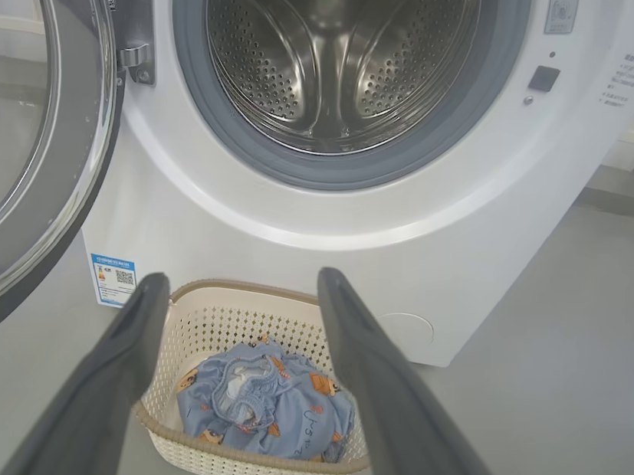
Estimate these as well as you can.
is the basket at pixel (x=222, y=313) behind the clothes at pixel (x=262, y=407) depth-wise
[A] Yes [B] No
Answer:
A
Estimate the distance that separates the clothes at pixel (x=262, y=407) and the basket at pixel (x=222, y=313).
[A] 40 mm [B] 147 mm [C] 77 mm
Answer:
B
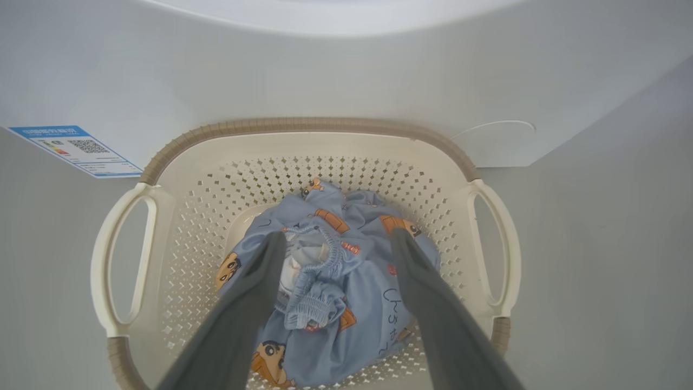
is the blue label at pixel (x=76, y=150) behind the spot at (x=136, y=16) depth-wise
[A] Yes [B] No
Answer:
A
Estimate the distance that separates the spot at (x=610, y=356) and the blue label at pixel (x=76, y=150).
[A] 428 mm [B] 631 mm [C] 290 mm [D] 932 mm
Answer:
B
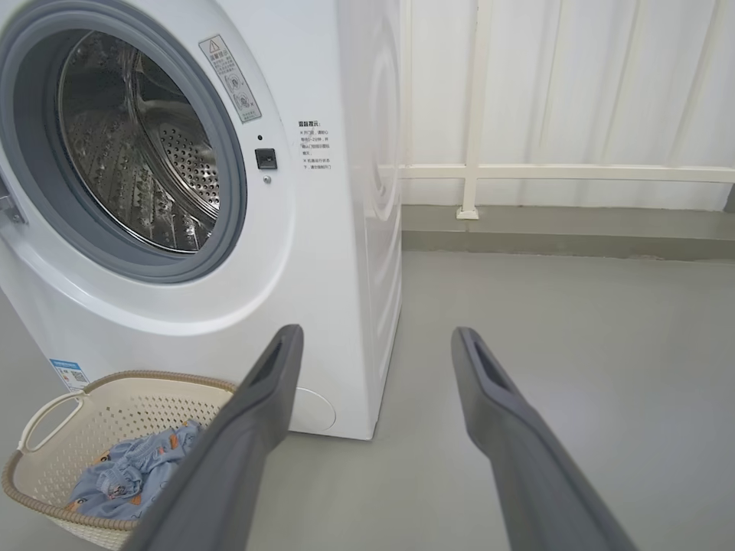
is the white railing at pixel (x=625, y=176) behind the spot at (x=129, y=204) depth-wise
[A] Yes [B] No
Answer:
A
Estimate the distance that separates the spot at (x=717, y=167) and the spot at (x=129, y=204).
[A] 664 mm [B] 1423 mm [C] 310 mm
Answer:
B
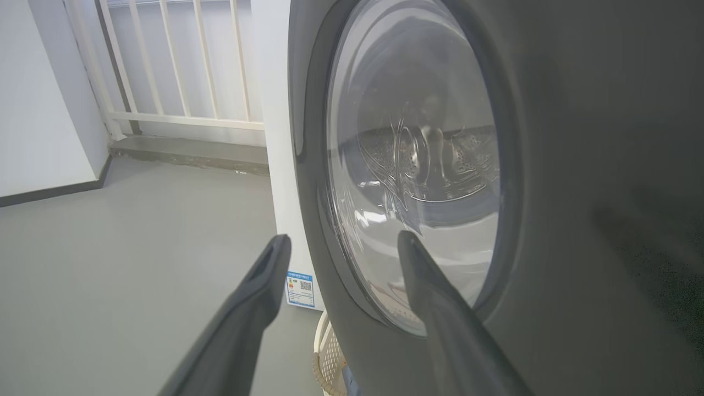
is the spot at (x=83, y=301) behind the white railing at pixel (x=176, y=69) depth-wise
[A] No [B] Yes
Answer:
A
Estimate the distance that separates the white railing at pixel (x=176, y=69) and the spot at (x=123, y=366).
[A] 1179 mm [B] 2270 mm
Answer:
A
